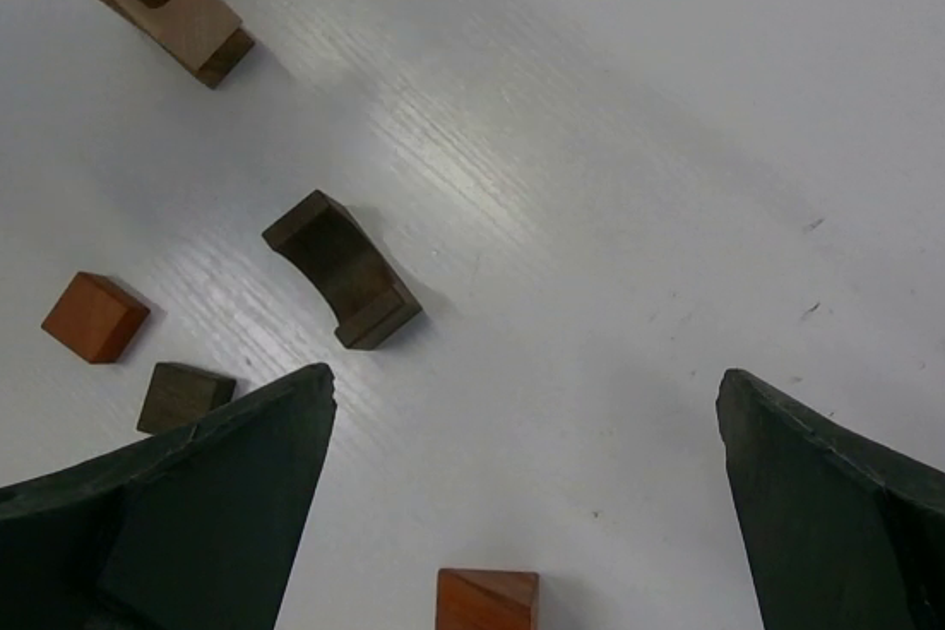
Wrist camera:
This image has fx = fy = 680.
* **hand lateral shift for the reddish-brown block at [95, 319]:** 18.8 centimetres left.
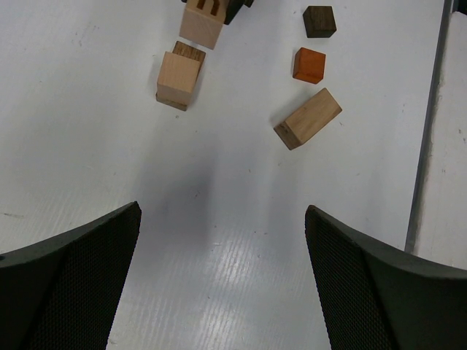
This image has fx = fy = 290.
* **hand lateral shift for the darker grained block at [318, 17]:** 9.7 centimetres right.
